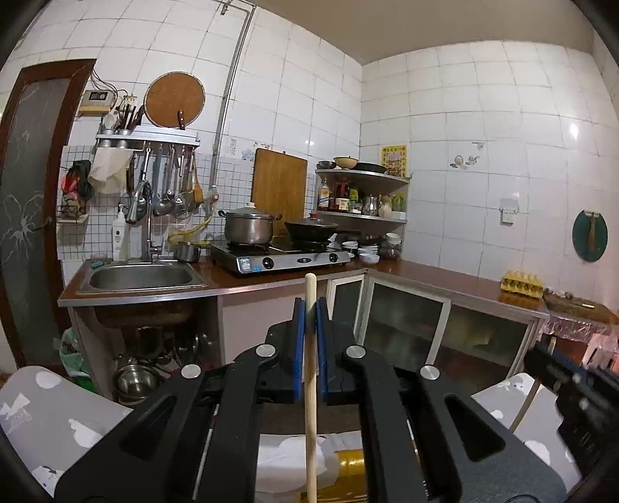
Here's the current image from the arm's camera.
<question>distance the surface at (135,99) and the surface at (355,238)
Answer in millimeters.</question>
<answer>It comes to 1905 millimetres.</answer>
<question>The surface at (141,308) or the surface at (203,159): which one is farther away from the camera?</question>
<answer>The surface at (203,159), I'd say.</answer>
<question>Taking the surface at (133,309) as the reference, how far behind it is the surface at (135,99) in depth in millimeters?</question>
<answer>Depth difference is 165 millimetres.</answer>
